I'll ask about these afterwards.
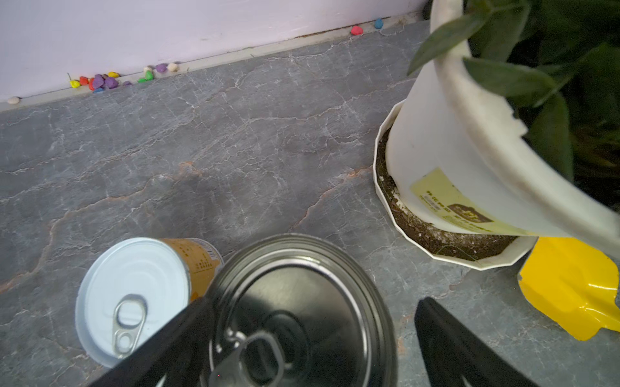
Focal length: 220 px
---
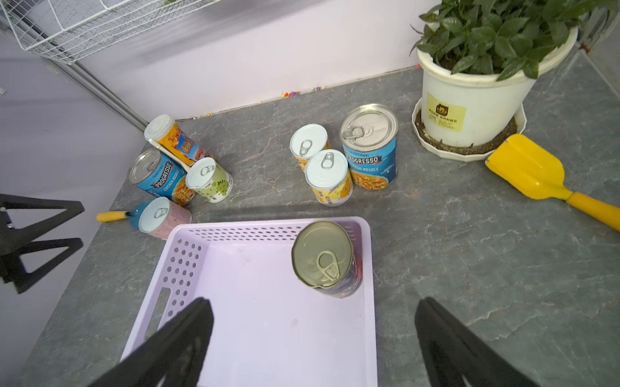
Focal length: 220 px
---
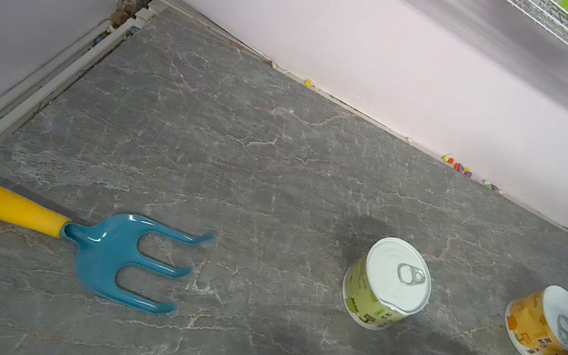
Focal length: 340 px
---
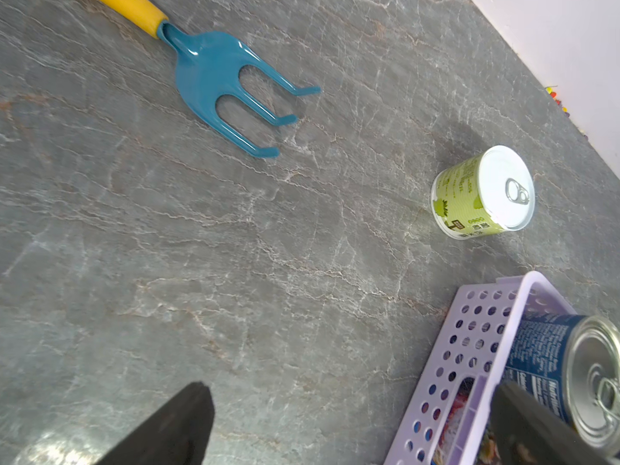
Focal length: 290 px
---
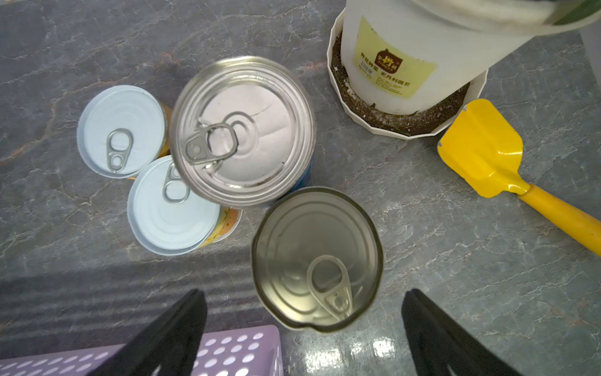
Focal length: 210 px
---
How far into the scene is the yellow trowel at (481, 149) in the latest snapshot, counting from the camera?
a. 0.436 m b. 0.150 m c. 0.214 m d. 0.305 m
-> c.
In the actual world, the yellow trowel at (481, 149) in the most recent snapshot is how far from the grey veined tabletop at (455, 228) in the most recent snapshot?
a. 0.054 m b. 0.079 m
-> b.
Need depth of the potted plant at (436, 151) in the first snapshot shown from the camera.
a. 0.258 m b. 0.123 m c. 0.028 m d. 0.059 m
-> b.
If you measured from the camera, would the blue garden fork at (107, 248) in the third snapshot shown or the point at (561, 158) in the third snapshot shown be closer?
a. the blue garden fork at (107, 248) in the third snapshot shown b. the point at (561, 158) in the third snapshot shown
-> a.
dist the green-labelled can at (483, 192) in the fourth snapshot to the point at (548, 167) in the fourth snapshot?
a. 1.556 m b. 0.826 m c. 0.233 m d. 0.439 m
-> c.
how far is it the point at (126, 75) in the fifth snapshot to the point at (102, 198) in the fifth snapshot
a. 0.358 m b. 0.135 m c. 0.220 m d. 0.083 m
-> b.
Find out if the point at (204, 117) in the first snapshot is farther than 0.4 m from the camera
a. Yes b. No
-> b.
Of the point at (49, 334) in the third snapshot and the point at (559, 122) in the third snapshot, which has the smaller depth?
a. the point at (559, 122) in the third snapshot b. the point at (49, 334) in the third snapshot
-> b.
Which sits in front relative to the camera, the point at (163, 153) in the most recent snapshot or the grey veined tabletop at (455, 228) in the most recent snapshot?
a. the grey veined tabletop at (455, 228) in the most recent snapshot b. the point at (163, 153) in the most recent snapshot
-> b.
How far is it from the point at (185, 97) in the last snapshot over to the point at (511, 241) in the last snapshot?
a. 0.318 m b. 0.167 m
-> a.
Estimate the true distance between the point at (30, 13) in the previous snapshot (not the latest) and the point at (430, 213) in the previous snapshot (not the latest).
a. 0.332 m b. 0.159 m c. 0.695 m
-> a.
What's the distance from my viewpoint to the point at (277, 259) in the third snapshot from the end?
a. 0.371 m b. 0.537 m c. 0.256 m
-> a.
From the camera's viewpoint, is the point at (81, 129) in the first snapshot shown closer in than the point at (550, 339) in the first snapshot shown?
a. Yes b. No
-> b.
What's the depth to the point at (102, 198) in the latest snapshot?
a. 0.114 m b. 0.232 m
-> b.
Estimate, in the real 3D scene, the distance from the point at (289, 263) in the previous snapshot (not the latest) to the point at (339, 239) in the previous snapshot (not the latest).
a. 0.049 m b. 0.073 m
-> a.
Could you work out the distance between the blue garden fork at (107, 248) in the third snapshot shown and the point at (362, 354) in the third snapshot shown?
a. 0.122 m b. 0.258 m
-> b.
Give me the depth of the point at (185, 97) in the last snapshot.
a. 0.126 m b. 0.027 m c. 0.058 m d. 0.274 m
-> a.
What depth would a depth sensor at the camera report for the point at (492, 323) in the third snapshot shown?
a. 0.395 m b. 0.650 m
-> a.
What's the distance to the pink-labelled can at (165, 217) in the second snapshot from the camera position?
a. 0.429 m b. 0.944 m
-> a.
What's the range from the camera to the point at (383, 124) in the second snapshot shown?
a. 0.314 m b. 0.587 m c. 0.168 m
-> a.
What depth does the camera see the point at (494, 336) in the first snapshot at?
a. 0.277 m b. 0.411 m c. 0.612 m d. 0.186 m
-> d.
